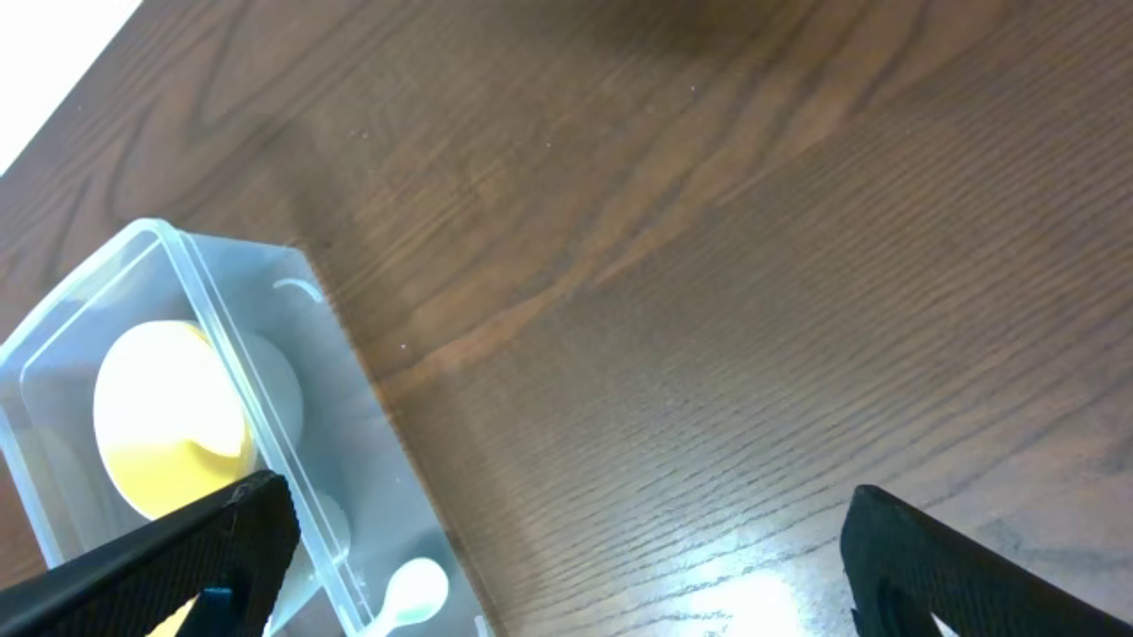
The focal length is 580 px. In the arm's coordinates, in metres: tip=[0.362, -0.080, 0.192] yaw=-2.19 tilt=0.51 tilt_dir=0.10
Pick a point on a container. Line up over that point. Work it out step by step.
Container: pixel (190, 273)
Spot straight below the gripper: (703, 367)
Gap right in the image ≈ -0.236 m
Gap up in the image ≈ 0.044 m
Image right, in the arm's axes = (cos(yaw), sin(yaw)) = (cos(-2.19), sin(-2.19)) = (-0.580, -0.814)
Image up, in the arm's axes = (-sin(yaw), cos(yaw)) = (0.814, -0.580)
Move = gap right × image right + gap up × image up = -0.236 × (-0.580, -0.814) + 0.044 × (0.814, -0.580) = (0.173, 0.167) m
Goal = tip + move = (0.362, -0.080) + (0.173, 0.167) = (0.535, 0.087) m
Length of the move = √(0.173² + 0.167²) = 0.240 m
Lined up before the move (within 0.02 m)? 0.240 ≥ 0.02, so no
